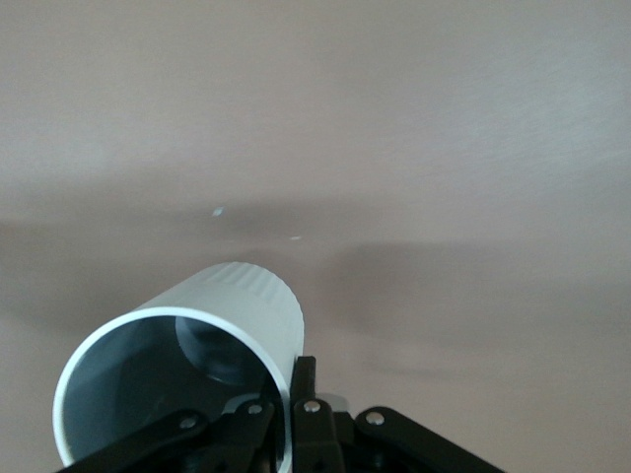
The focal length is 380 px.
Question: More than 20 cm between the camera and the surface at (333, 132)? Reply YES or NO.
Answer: YES

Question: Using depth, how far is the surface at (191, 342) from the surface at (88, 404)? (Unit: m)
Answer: 0.071 m

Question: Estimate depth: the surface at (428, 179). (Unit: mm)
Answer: 293 mm

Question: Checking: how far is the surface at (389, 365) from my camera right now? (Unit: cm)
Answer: 32.4 cm

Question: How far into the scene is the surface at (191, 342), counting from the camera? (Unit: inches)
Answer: 8.4 in

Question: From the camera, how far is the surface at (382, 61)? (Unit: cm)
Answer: 28.4 cm

